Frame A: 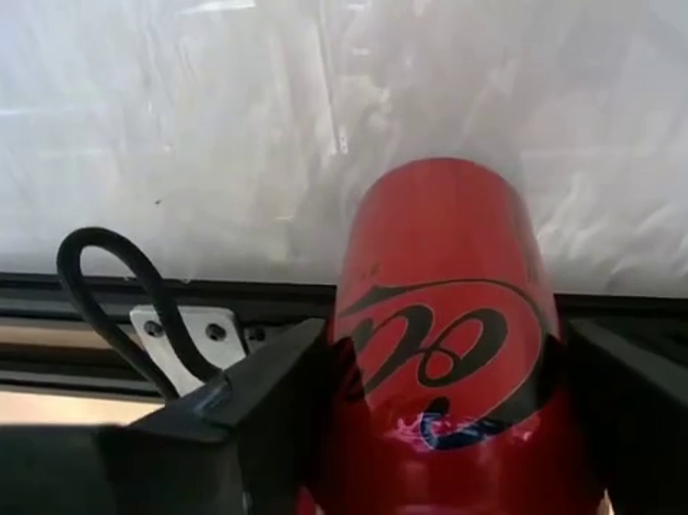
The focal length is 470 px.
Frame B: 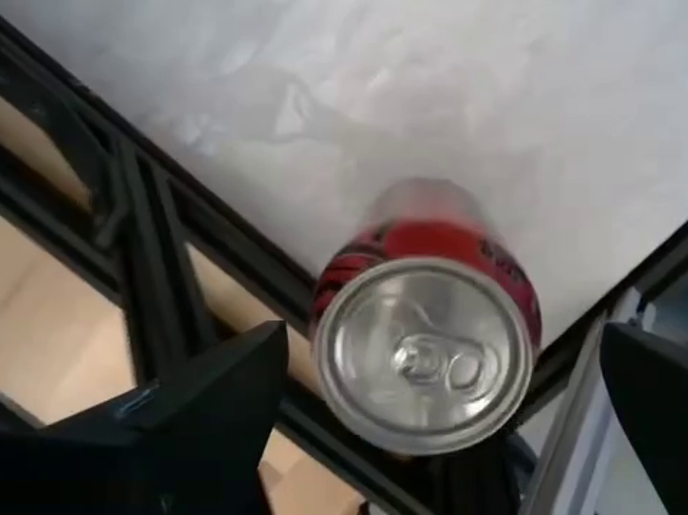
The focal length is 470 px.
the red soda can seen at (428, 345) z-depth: 0.12 metres
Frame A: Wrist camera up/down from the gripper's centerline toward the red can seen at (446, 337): Up
